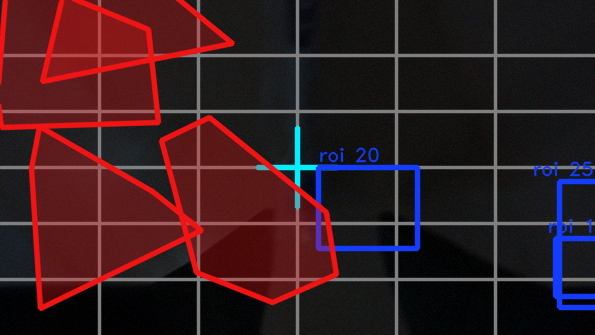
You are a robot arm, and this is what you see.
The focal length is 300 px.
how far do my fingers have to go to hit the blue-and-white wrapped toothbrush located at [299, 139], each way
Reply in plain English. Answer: The hand-frame displacement from the fingertips to the blue-and-white wrapped toothbrush located at [299, 139] is 0.4 inches left, 1.1 inches up and 0.3 inches forward.
